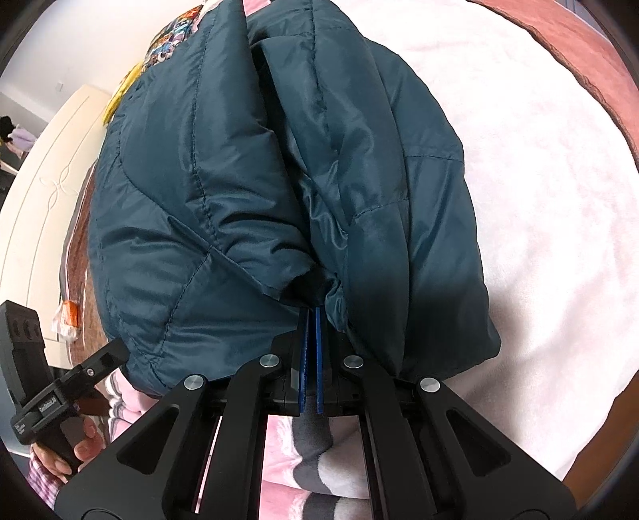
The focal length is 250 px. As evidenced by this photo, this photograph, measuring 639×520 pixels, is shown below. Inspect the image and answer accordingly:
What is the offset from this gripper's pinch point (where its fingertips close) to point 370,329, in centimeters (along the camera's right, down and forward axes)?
(2.0, -0.8, -3.8)

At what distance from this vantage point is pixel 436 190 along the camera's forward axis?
0.097 m

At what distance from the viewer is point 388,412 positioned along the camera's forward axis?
0.054 meters

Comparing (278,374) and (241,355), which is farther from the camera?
(241,355)

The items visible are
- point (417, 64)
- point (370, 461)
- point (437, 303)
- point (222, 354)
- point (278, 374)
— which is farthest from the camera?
point (417, 64)

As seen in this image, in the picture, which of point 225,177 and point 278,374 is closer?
point 278,374

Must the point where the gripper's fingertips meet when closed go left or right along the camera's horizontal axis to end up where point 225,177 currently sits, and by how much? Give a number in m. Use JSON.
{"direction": "left", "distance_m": 0.044}

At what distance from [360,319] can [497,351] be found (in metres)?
0.073

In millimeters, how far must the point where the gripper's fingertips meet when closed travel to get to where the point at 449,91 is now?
204

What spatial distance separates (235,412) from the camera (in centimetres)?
5.3

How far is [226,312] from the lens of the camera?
0.117 meters

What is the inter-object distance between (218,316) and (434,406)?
0.346 feet

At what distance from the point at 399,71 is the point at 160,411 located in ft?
0.599

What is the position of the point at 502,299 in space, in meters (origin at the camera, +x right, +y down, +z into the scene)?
(0.096, 0.022, 0.097)

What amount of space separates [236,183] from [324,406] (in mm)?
98

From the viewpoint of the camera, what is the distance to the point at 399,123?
0.101m

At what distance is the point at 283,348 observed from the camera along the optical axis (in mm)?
89

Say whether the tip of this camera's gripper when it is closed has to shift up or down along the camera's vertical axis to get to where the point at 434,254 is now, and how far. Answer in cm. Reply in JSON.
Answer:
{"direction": "up", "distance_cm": 3.7}

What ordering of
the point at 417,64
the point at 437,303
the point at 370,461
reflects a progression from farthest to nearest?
1. the point at 417,64
2. the point at 437,303
3. the point at 370,461

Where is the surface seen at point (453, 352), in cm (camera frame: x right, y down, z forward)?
(6.3, 4.4, 9.3)

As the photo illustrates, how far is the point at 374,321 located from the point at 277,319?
5.2 cm

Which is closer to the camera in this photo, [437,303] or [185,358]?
[437,303]

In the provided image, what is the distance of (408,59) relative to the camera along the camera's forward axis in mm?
170

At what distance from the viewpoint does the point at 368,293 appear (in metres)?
0.090

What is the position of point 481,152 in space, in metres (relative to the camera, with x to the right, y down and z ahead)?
(0.109, -0.068, 0.123)

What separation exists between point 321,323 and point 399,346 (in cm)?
3.4

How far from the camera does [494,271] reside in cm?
10.4
